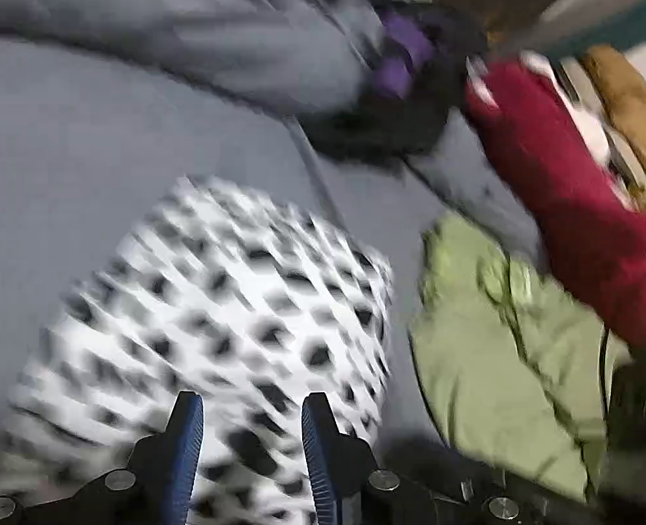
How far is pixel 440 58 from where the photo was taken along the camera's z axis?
0.437 meters

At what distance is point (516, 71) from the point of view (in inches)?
20.11

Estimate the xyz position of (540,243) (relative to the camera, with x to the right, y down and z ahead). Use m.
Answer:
(0.373, -0.039, 0.611)

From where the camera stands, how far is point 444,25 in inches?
17.42

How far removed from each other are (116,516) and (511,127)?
653 mm

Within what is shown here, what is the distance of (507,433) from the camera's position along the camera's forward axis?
350 millimetres

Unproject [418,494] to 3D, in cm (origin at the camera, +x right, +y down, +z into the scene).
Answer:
(2.2, 4.7, 7.2)

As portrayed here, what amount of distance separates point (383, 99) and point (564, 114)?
13.08 inches

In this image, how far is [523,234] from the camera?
59.9 cm

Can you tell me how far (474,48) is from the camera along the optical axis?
47.2cm

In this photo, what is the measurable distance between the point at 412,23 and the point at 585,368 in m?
0.481

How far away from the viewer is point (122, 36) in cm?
28.6

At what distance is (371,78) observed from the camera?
0.425 meters

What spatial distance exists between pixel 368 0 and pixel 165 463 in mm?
517

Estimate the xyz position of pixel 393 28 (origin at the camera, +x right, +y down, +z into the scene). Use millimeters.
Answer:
(94, -277, 415)

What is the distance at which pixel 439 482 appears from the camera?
191 mm

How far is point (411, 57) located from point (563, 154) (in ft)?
0.996
